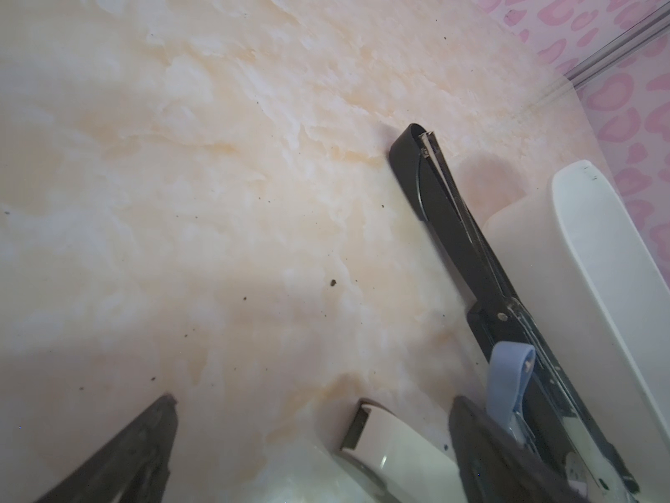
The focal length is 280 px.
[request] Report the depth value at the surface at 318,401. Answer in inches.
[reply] 5.5 inches
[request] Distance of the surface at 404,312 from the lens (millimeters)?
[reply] 190 millimeters
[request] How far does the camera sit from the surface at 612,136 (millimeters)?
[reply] 657 millimeters
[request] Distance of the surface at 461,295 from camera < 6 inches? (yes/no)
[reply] no
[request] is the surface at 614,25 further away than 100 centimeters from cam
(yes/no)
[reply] no
